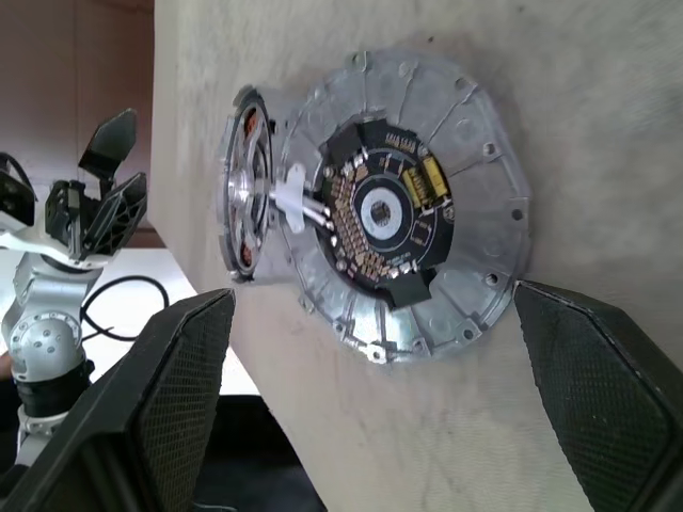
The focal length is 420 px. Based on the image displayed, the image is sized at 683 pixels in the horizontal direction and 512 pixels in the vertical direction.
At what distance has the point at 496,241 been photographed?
0.10 metres

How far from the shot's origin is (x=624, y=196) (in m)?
0.09

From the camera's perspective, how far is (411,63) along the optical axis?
0.381 feet

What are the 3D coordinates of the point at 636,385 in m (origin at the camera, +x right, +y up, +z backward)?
(0.043, -0.019, -0.060)

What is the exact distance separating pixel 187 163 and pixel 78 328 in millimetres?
189

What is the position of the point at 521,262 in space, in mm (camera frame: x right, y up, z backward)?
(45, -2, -102)

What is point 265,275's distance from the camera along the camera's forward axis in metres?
0.20

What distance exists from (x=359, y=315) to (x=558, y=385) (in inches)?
2.87

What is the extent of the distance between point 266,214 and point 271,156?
25mm

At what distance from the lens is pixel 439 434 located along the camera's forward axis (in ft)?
0.45

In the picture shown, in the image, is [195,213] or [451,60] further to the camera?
[195,213]

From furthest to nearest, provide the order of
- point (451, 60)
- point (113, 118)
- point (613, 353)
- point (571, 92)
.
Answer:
point (113, 118), point (451, 60), point (571, 92), point (613, 353)

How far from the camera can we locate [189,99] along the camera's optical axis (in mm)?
423

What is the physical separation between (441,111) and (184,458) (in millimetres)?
98

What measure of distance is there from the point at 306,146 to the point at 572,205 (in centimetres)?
9.3

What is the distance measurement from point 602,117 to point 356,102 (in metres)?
0.07

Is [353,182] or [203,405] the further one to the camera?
[353,182]

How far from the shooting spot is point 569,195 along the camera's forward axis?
0.323ft

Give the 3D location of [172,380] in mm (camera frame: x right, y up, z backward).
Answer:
(-26, -20, -65)

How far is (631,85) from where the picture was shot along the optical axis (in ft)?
0.28

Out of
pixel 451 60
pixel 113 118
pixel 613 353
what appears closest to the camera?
pixel 613 353

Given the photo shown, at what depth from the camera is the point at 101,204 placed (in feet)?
0.91

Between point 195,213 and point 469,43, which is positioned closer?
point 469,43
